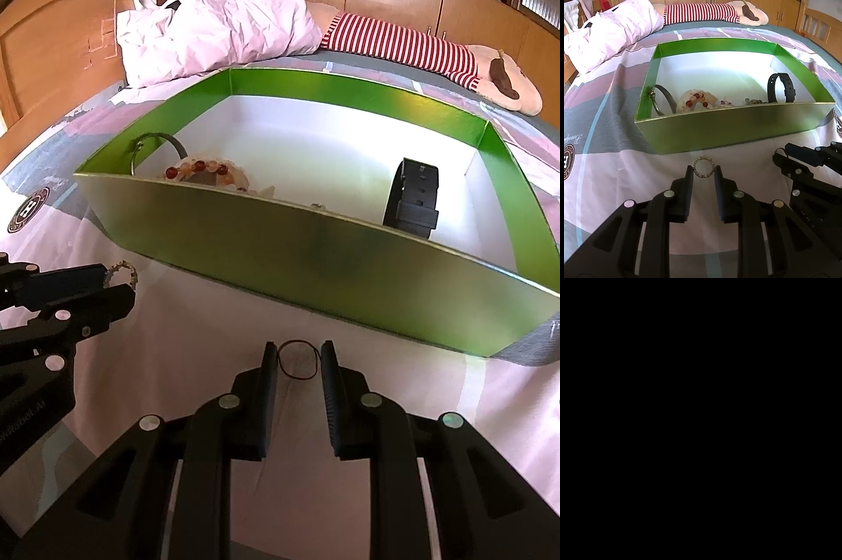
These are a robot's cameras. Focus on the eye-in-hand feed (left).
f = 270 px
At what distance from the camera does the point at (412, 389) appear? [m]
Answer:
0.12 m.
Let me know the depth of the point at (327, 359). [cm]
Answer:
10 cm.
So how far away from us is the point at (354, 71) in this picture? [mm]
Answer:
441 mm.
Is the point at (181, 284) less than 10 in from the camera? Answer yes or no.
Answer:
Yes.
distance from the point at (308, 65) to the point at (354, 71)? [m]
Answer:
0.11 m.
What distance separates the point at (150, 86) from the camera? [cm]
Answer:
44 cm.
